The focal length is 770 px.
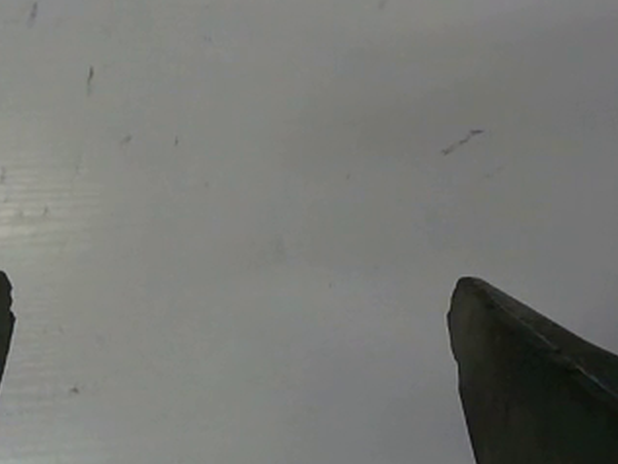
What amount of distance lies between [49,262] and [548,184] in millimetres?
198

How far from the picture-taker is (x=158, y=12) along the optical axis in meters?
0.302

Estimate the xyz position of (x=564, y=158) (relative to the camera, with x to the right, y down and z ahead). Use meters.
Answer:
(0.100, -0.029, 0.309)

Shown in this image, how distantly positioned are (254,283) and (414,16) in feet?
0.408

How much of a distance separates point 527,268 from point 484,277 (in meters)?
0.017

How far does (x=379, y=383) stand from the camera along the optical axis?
0.300 m

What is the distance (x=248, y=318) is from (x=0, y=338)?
6.28 inches

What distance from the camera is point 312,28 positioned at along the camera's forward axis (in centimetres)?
30.5

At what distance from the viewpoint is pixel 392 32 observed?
0.307m

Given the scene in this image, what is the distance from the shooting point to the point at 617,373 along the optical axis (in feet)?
0.325

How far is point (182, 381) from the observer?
0.295 metres

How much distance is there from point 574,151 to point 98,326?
7.84 inches

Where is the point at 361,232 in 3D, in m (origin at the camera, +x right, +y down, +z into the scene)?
(0.020, 0.000, 0.302)

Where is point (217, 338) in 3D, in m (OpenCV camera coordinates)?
(-0.036, 0.041, 0.297)

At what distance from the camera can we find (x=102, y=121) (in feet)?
0.979

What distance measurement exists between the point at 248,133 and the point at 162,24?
2.22 inches

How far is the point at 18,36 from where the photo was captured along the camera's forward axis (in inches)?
11.73

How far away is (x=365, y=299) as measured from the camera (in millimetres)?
301
